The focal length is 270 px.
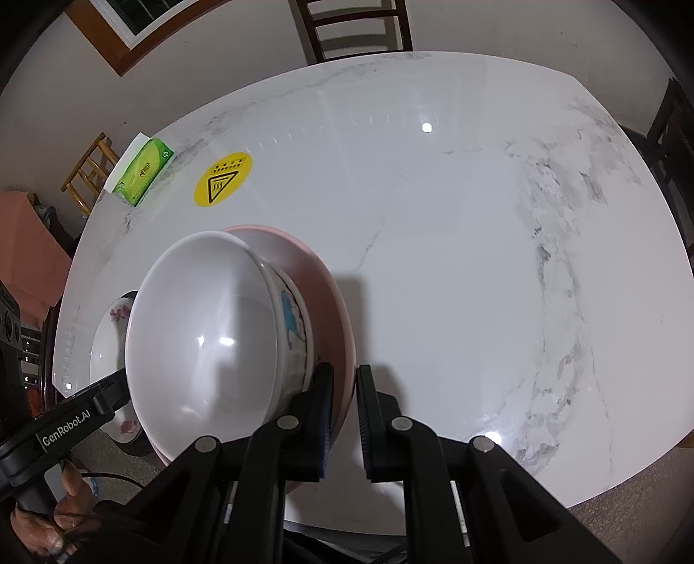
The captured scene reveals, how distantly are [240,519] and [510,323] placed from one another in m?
0.209

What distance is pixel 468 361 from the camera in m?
0.179

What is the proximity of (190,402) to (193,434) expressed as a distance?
0.069 feet

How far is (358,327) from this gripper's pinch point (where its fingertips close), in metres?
0.081

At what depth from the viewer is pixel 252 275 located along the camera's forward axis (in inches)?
5.43

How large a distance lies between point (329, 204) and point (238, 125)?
28.2 centimetres

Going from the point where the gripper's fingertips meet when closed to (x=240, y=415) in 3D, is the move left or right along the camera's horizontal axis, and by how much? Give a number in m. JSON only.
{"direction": "left", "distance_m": 0.061}

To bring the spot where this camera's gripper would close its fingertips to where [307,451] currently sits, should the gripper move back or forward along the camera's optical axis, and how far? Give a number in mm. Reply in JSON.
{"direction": "back", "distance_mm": 59}

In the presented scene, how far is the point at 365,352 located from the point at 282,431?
0.438 ft

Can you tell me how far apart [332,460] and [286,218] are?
0.227 meters

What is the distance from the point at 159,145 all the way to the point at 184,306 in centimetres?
45.1

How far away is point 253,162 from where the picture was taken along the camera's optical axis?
1.002 feet

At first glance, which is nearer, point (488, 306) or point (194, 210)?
point (488, 306)

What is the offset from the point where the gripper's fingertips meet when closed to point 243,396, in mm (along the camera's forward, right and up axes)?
(13, -59, -20)

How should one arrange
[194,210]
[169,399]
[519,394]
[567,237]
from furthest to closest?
[194,210]
[567,237]
[519,394]
[169,399]

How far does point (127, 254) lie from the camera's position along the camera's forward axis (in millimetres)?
332

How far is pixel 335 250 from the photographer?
0.233 metres

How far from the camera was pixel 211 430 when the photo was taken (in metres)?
0.130

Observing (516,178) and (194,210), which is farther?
(194,210)

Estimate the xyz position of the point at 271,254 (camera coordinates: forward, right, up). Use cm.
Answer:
(14.8, -4.1, 2.7)

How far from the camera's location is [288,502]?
6.92 inches

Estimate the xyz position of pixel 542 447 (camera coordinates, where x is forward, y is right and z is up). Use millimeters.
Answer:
(141, 158, -116)

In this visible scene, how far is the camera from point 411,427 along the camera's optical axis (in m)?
0.074

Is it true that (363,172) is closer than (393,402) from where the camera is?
No

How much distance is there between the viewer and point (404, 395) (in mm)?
184

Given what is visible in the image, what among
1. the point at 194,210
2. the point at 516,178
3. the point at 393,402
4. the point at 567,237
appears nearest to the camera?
the point at 393,402

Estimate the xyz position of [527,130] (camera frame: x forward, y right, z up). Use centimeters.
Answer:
(22.7, 23.7, 21.8)
